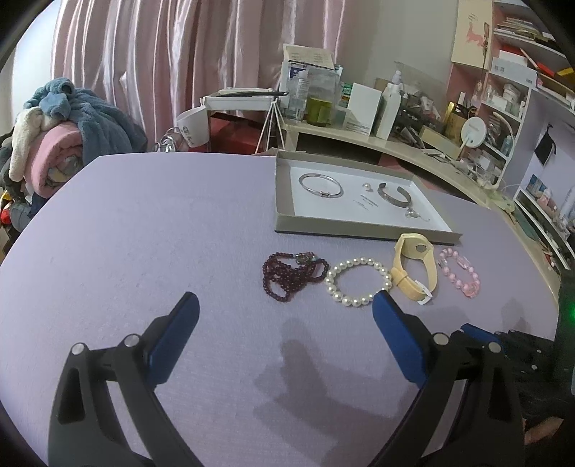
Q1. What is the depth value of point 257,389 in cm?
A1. 13.2 centimetres.

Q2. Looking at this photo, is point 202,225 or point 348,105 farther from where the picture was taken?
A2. Point 348,105.

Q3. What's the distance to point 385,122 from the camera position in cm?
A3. 70.9 centimetres.

